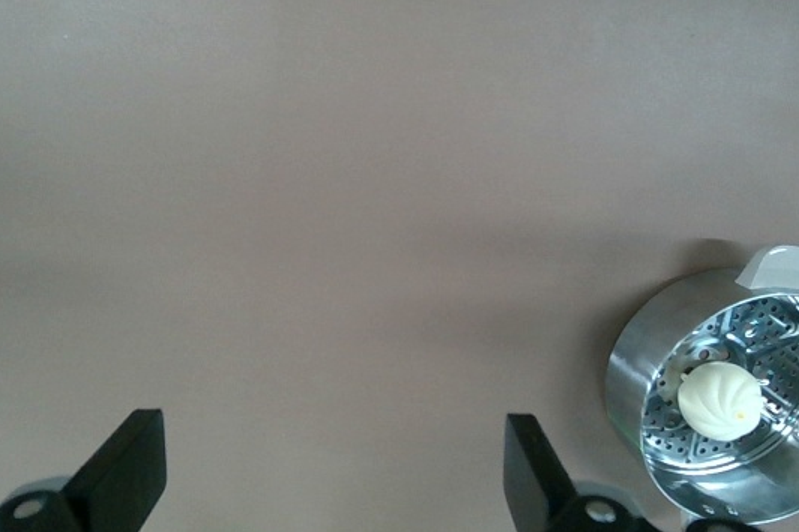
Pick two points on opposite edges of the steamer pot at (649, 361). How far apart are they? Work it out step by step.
Physical span ~ 24.8 cm
Edge pixels: (698, 274), (785, 516)
Span in pixels = sqrt((785 - 698)**2 + (516 - 274)**2) = 257 px
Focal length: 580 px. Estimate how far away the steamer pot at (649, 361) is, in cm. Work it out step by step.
Depth = focal length * physical span / span in pixels = 580 * 24.8 / 257 = 56.0 cm
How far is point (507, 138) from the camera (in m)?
0.537
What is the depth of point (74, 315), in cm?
54.7
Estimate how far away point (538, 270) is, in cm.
56.5
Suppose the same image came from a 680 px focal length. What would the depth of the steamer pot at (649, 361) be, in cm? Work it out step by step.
Depth = focal length * physical span / span in pixels = 680 * 24.8 / 257 = 65.6 cm
